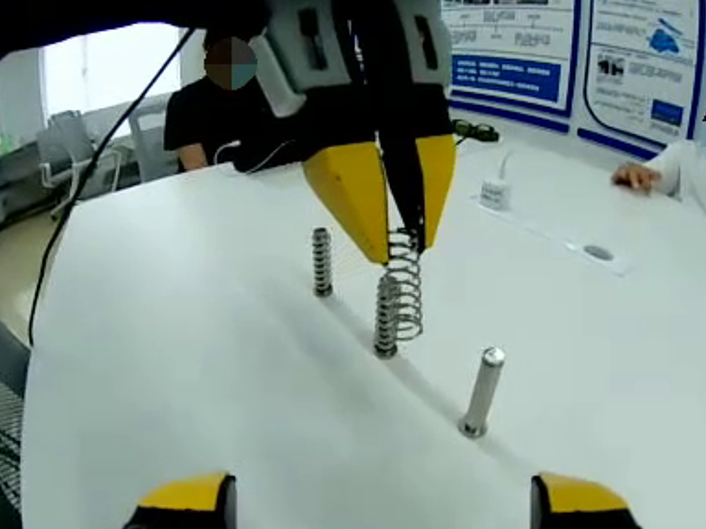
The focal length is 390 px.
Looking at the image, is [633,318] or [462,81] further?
[462,81]

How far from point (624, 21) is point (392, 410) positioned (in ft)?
7.375

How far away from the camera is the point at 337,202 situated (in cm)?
13.7

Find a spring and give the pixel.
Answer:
(405,296)

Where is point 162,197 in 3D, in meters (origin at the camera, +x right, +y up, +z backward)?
(-0.324, 0.118, -0.600)

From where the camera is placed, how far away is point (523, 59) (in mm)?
2008

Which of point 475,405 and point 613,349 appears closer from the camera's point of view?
point 475,405

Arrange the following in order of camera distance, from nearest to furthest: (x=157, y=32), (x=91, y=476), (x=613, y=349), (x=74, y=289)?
(x=91, y=476), (x=613, y=349), (x=74, y=289), (x=157, y=32)

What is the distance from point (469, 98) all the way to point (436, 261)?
2.523 metres

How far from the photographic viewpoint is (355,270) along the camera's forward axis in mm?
366

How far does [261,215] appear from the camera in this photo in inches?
19.68

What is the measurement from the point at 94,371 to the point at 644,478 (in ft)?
1.239

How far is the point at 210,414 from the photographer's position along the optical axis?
0.213 meters

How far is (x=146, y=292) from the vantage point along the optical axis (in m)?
0.337

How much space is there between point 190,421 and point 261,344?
0.082 metres

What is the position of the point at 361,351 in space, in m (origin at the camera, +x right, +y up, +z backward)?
(0.005, -0.061, -0.265)

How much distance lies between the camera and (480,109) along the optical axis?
243.9 centimetres

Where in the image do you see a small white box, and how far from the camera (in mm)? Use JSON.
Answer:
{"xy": [493, 193], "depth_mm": 504}

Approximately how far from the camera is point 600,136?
1.756 m
